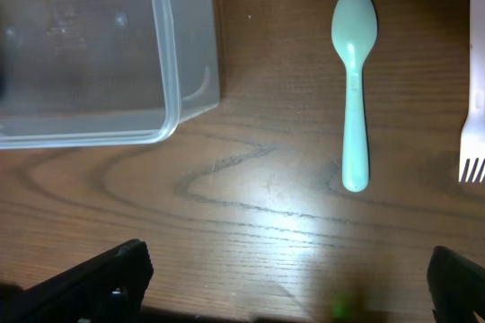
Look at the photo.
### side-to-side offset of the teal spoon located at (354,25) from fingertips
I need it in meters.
0.050 meters right

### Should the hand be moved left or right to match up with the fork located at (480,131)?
right

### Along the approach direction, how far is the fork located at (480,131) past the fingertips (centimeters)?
13.9 centimeters

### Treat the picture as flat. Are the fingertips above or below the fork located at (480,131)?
below

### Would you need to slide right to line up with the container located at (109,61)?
no

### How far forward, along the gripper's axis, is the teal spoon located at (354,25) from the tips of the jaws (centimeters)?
16.3 centimeters

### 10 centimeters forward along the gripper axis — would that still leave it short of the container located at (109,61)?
yes

